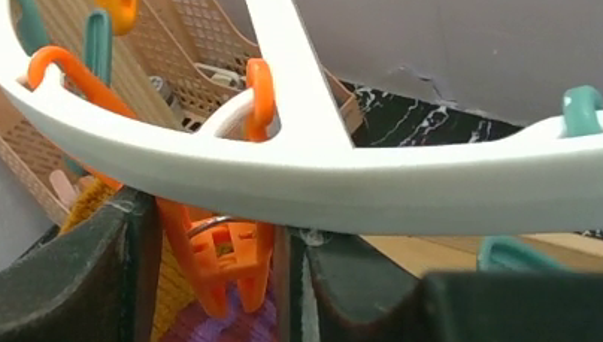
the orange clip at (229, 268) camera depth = 0.148 metres
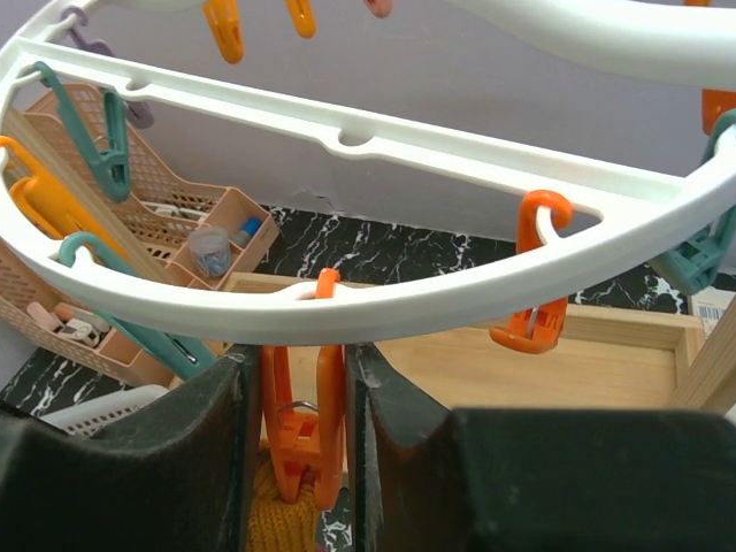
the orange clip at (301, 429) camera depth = 0.136 metres
